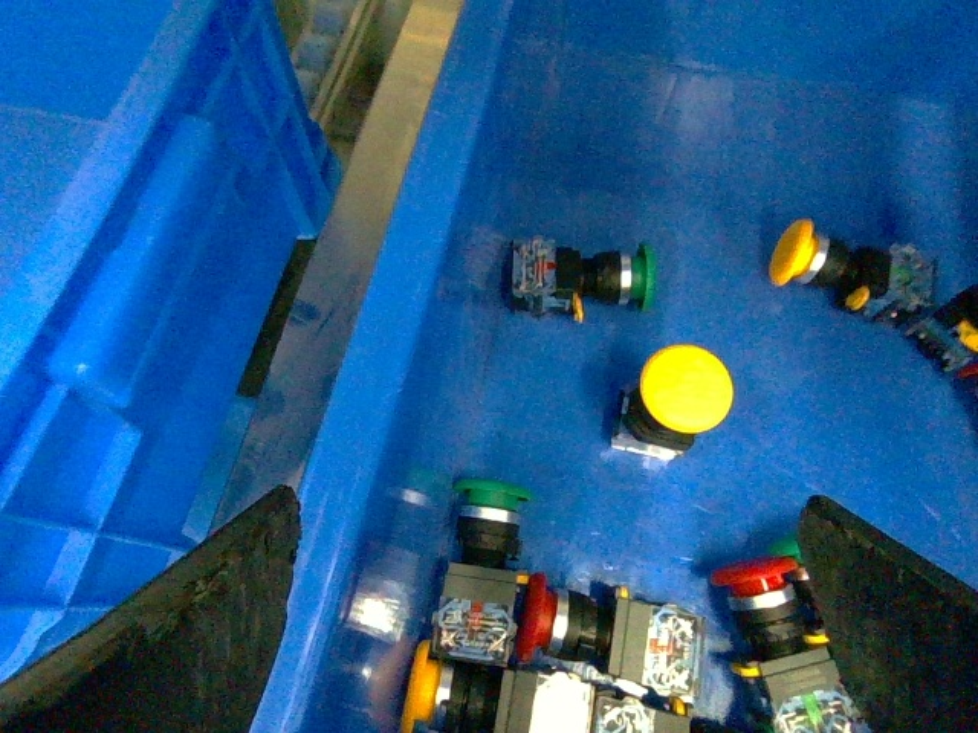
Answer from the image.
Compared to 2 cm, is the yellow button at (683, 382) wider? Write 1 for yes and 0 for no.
1

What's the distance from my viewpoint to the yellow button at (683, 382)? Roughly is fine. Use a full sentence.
The picture puts the yellow button at (683, 382) at a depth of 23 cm.

